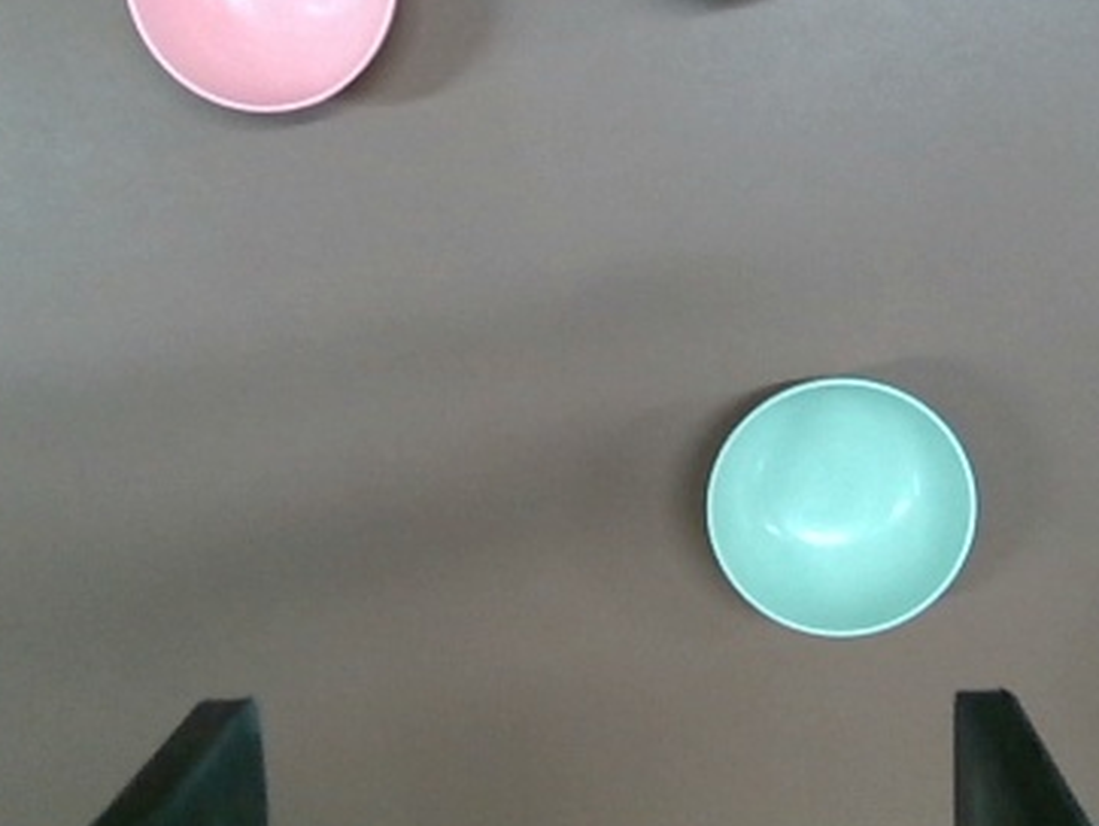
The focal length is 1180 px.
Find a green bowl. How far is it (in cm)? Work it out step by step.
Position in the image: (842, 487)
Endpoints: (748, 599), (932, 415)
Span in pixels = √((932 − 748)² + (599 − 415)²) = 260 px
Actual span ≈ 13.8 cm
Distance from the camera = focal length × actual span ÷ span in pixels = 1180 × 13.8 ÷ 260 = 62.6 cm
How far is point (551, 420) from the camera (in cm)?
64.5
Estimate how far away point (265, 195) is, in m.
0.634
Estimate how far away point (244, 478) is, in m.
0.657
